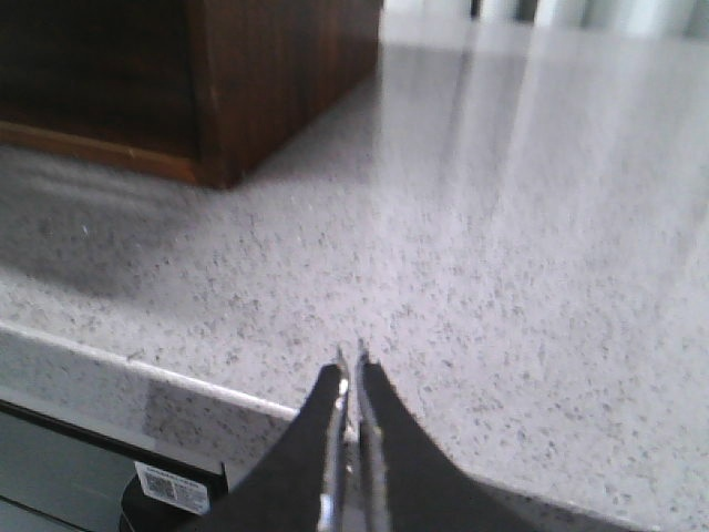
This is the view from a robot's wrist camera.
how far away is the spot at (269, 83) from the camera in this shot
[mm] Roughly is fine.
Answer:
306 mm.
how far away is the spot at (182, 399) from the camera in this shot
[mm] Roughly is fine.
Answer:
190 mm.
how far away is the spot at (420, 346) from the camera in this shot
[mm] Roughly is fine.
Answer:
202 mm.
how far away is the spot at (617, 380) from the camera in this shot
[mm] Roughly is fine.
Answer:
192 mm.
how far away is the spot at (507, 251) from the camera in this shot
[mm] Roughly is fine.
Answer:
255 mm.
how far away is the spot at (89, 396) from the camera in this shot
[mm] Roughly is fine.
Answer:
209 mm.
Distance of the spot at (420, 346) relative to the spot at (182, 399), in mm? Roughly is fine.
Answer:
87 mm.
